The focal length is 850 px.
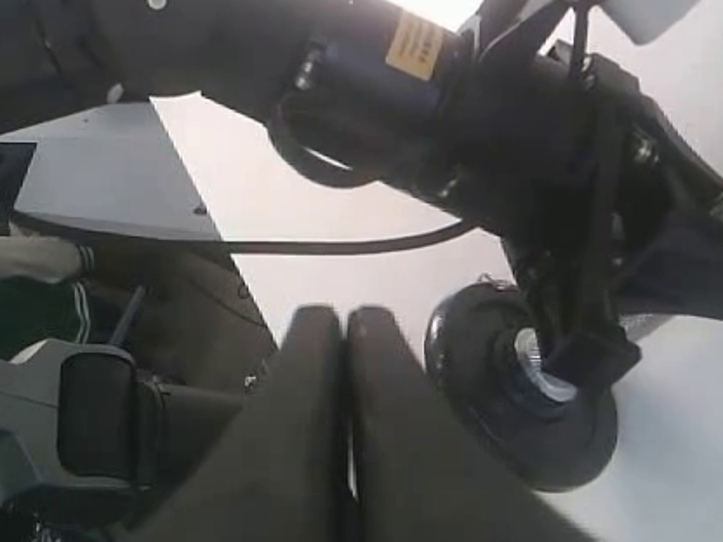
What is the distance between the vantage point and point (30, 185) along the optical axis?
171.7cm

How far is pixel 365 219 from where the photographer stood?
1.890 ft

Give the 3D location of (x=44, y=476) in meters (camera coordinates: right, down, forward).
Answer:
(-0.176, 0.113, 0.485)

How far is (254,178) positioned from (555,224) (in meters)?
0.467

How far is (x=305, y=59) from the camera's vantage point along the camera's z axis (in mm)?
281

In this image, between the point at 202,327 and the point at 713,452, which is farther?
the point at 202,327

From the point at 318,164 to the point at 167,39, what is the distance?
7.0 centimetres

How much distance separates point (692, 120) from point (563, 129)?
132 mm

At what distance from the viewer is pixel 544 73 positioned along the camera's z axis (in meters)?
0.279

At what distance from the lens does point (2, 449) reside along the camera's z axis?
478 mm

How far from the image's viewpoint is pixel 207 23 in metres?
0.278

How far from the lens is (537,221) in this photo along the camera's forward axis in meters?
0.298

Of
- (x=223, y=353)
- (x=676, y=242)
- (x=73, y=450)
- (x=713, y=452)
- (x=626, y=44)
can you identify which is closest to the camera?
(x=676, y=242)

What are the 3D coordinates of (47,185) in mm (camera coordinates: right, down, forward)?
(-640, -174, 1719)

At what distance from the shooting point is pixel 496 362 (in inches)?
14.18

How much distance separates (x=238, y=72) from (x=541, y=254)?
0.122 meters

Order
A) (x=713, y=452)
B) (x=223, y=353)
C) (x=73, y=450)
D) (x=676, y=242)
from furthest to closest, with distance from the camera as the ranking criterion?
(x=223, y=353)
(x=73, y=450)
(x=713, y=452)
(x=676, y=242)

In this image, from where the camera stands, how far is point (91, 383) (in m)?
0.522

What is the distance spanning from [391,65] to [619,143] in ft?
0.253

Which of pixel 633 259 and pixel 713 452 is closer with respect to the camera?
pixel 633 259

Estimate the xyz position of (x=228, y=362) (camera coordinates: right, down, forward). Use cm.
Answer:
(-33.6, 22.9, 219.1)

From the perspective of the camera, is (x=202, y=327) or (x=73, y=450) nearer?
(x=73, y=450)

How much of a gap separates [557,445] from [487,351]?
4.5cm
